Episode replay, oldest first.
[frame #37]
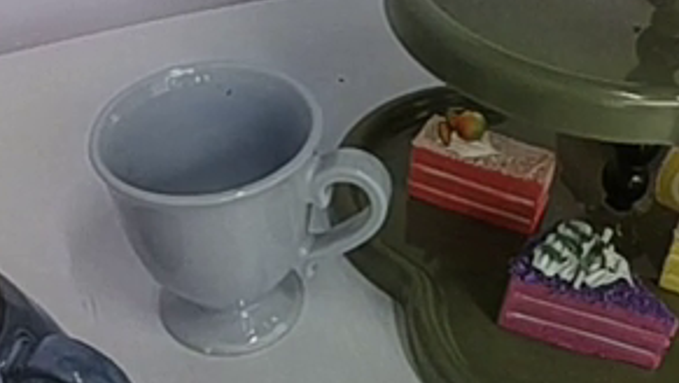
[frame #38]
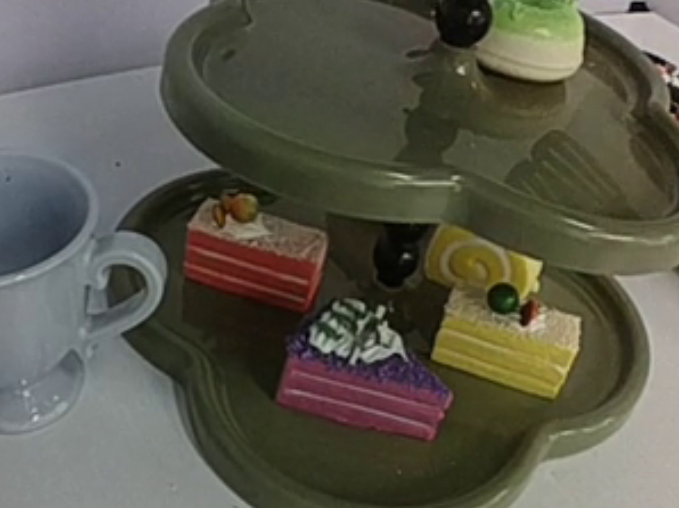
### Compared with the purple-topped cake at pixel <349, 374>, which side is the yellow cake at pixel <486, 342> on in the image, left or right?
right

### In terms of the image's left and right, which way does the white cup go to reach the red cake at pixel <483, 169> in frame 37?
right

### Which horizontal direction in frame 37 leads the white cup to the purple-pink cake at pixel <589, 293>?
right

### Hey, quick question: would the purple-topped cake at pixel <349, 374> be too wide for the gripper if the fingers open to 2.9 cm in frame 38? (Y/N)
Y

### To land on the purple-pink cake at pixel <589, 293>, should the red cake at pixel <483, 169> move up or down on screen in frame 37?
down

